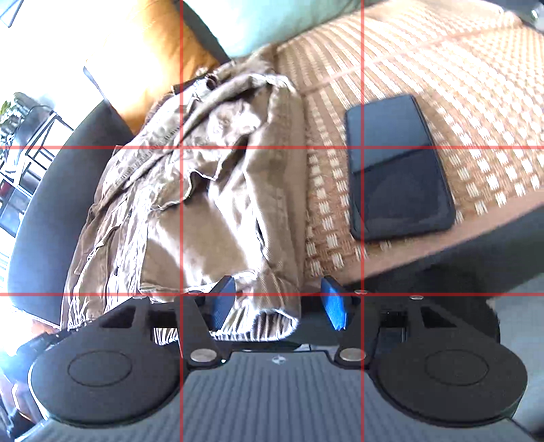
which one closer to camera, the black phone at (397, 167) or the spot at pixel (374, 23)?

The black phone at (397, 167) sits closer.

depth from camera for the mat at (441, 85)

That's 20 centimeters.

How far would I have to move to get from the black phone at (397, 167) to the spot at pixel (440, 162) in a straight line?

The distance is about 4 centimeters.

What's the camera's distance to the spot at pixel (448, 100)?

Roughly 19 centimeters.

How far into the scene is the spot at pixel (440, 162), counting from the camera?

It's about 16 centimeters away.

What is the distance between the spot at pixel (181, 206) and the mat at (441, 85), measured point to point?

It's about 34 centimeters.

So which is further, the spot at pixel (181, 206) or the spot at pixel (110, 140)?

The spot at pixel (110, 140) sits farther back.

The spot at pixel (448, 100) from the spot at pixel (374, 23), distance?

They're about 32 centimeters apart.

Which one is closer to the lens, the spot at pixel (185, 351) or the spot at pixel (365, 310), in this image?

The nearer one is the spot at pixel (185, 351).

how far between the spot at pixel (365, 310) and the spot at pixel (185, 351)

The distance is about 6 centimeters.

